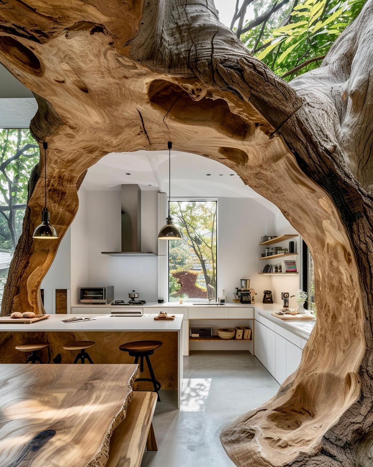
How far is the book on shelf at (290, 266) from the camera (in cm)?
468.4
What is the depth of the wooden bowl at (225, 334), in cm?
537.9
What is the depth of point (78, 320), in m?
3.72
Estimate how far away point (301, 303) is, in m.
4.04
